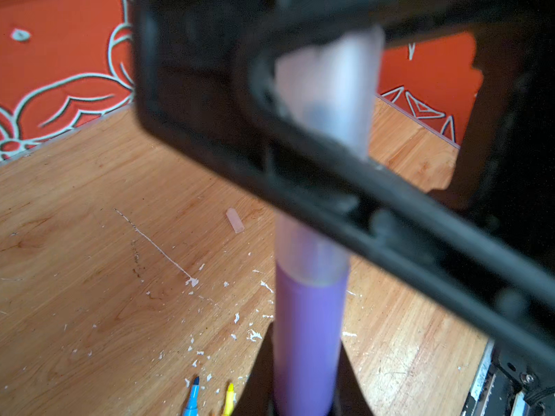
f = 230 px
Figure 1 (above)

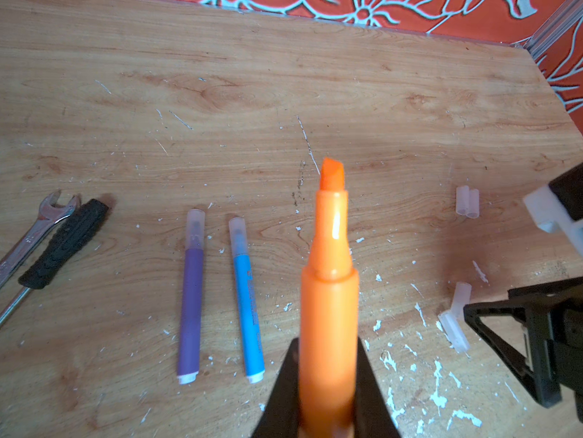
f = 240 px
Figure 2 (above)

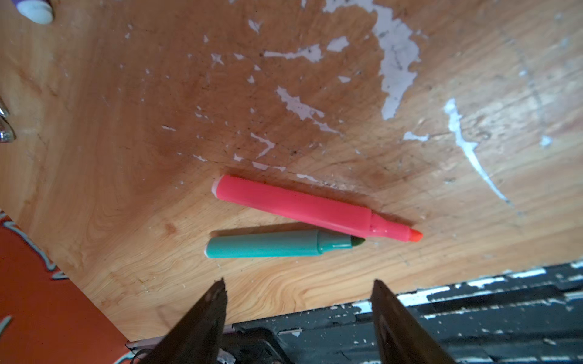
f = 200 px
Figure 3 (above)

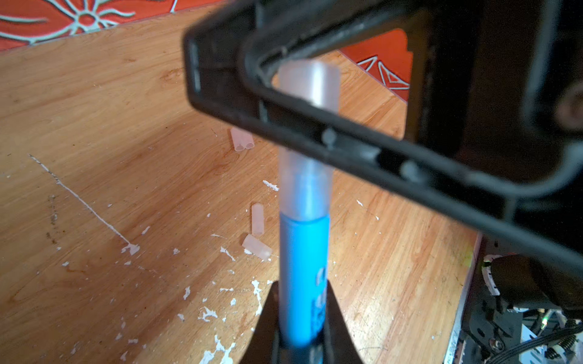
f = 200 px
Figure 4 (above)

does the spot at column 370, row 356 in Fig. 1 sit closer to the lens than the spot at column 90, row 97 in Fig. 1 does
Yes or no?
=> yes
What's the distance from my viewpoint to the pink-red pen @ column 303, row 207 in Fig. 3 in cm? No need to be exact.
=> About 12 centimeters from the camera.
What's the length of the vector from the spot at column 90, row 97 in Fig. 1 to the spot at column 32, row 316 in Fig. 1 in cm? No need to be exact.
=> My estimate is 36 centimeters.
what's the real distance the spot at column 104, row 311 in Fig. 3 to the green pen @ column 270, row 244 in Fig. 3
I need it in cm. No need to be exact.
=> Estimated: 44 centimeters.
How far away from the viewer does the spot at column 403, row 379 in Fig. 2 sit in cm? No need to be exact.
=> The camera is 23 centimeters from the spot at column 403, row 379 in Fig. 2.
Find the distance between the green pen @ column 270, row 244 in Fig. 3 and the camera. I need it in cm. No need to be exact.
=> The camera is 14 centimeters from the green pen @ column 270, row 244 in Fig. 3.
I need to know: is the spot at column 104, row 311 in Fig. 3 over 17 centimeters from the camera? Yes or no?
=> yes
